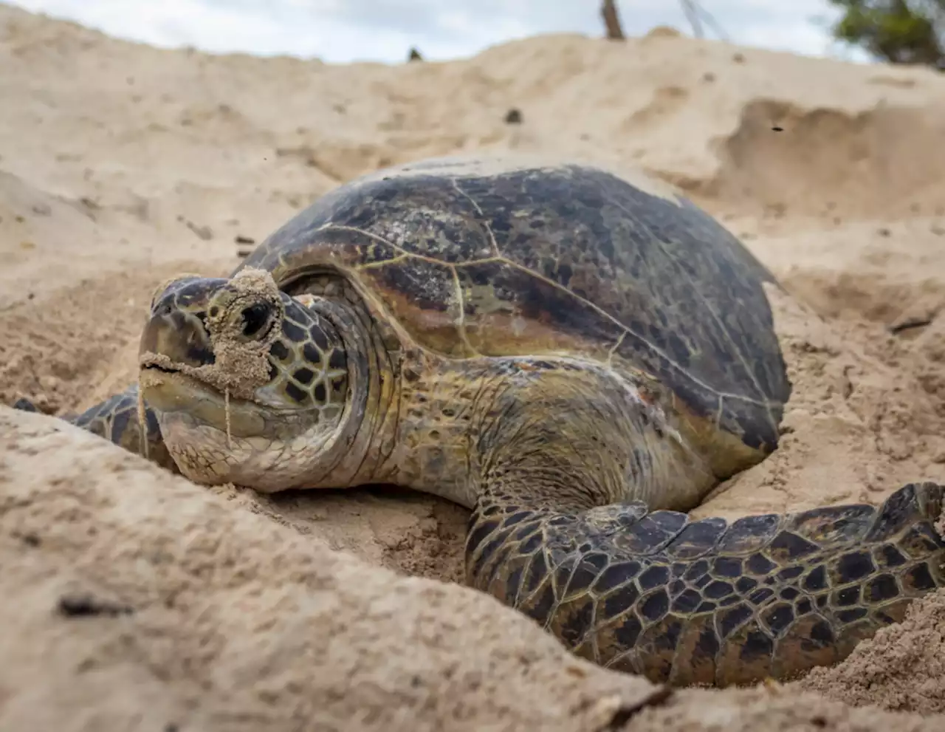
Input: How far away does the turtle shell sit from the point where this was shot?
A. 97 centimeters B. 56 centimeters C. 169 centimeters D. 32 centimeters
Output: C.
